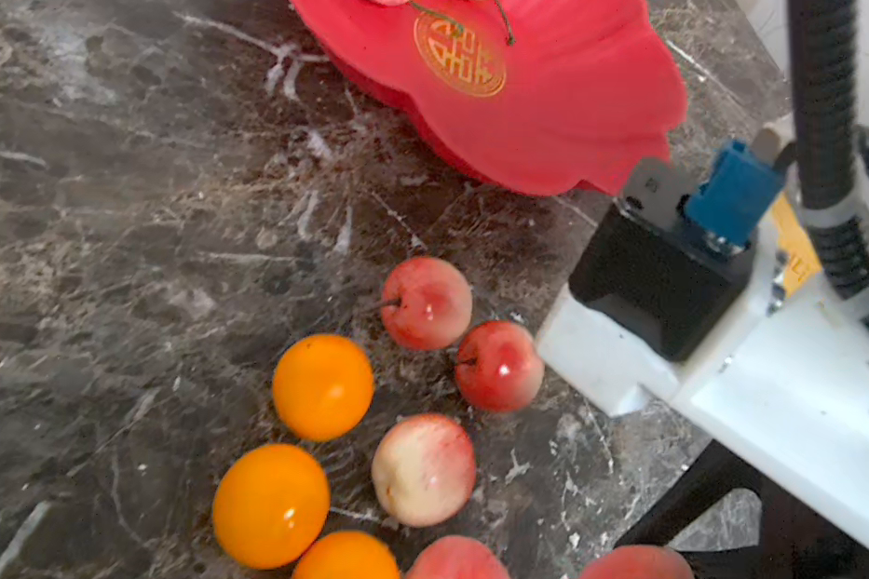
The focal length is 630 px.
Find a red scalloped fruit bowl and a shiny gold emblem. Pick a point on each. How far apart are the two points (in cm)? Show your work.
Red scalloped fruit bowl: at (541, 114), depth ≈ 37.1 cm
Shiny gold emblem: at (467, 63), depth ≈ 35.7 cm
Difference in the image plane ≈ 5.0 cm
Depth difference = 37.1 - 35.7 = 1.4 cm
Distance = √(difference in the image plane² + depth difference²) = √(5.0² + 1.4²) = 5.2 cm
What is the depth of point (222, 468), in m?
0.203
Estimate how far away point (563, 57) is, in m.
0.401
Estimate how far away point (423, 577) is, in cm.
19.2
